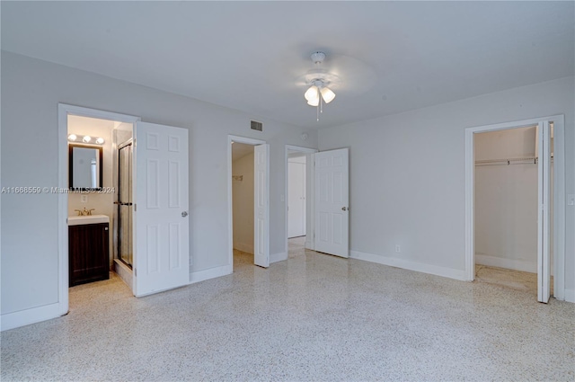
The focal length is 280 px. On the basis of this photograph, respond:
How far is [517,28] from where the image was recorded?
2221 millimetres

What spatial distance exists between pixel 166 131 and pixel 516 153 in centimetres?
531

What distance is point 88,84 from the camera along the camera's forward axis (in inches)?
119

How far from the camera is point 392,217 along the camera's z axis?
15.5 ft

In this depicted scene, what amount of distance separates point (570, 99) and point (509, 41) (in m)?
1.56

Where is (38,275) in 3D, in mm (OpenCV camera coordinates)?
(-2428, 822, 2732)

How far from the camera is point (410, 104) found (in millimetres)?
4168

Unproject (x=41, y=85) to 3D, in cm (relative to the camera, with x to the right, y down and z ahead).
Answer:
(-242, -104, 277)

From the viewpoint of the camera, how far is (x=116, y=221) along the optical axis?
446 cm

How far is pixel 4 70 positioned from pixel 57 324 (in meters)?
2.41

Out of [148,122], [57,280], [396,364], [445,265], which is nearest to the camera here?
[396,364]

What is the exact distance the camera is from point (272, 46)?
2.50 m

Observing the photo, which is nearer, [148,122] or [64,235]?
[64,235]

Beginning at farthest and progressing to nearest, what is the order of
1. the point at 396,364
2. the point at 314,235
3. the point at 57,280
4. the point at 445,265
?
the point at 314,235
the point at 445,265
the point at 57,280
the point at 396,364

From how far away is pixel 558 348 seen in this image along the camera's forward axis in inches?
89.0

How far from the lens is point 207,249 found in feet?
13.2

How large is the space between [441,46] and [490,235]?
370cm

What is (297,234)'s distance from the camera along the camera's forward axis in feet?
25.8

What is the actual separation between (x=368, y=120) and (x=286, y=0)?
3.45 m

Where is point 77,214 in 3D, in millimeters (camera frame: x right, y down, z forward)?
(-3175, 354, 4246)

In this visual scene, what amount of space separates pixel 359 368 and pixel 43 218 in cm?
318

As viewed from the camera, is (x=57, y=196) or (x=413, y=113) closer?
(x=57, y=196)
